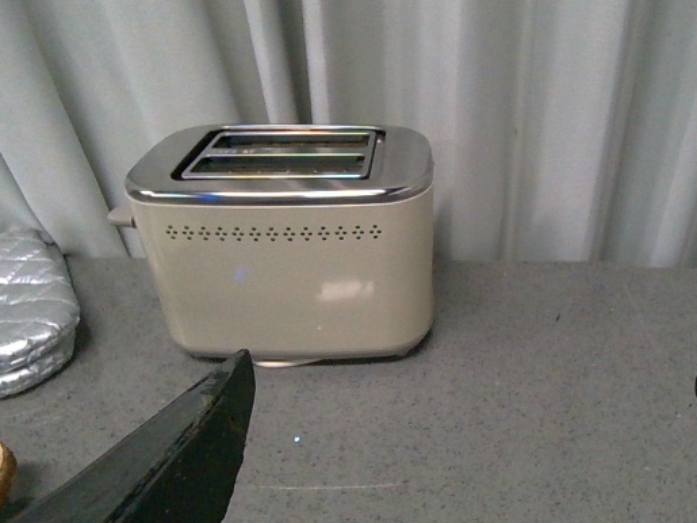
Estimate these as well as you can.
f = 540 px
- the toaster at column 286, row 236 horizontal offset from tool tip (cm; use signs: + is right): -11.4
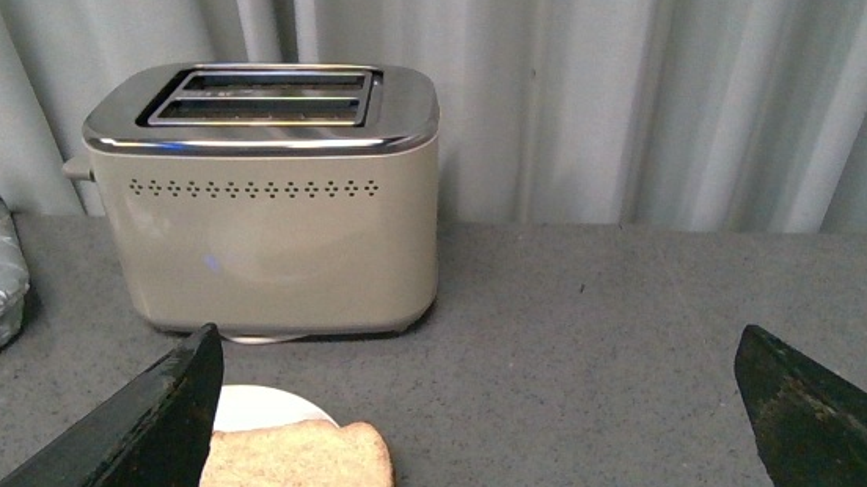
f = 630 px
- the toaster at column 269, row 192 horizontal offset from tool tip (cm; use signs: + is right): -10.8
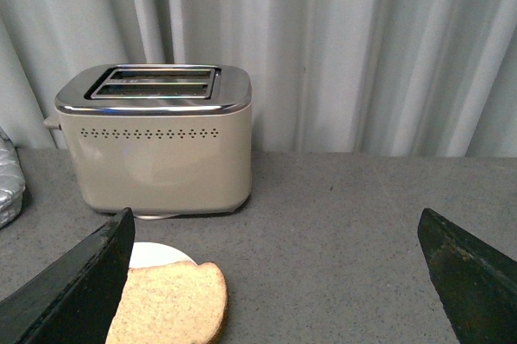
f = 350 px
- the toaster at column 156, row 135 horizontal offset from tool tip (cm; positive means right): -11.2
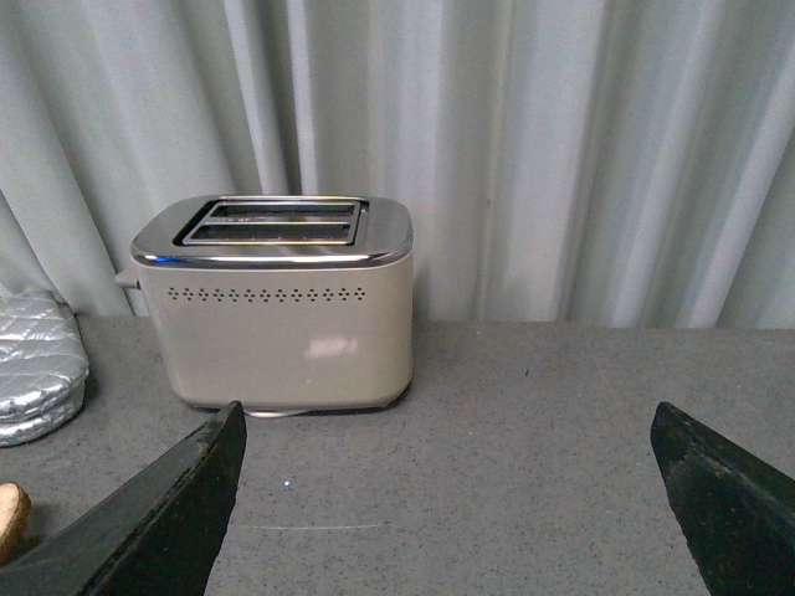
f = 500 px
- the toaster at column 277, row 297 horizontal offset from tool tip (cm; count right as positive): -11.2
